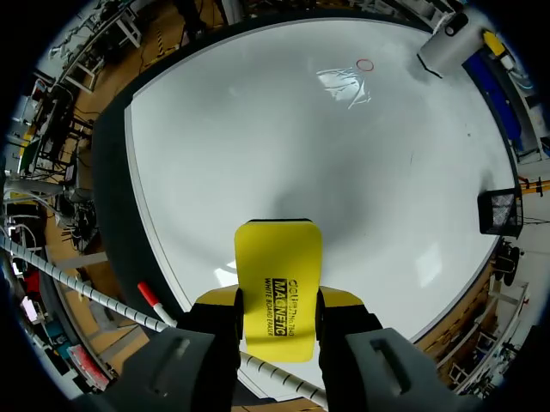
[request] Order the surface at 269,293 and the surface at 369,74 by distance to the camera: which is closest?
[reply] When the surface at 269,293 and the surface at 369,74 are compared by distance to the camera, the closer is the surface at 269,293.
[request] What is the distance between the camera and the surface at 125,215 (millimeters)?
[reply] Judging by eye, the surface at 125,215 is 189 millimetres from the camera.
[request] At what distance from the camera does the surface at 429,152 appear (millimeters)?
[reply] Relative to the camera, the surface at 429,152 sits at a depth of 180 millimetres.
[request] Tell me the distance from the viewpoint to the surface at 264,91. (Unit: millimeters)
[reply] Relative to the camera, the surface at 264,91 sits at a depth of 188 millimetres.
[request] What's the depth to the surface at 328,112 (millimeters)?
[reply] The surface at 328,112 has a depth from the camera of 185 millimetres.
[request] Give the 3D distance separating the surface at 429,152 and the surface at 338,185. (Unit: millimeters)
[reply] Taking depth into account, the surface at 429,152 and the surface at 338,185 are 159 millimetres apart.
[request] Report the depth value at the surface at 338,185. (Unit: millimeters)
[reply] The surface at 338,185 is at a depth of 183 millimetres.
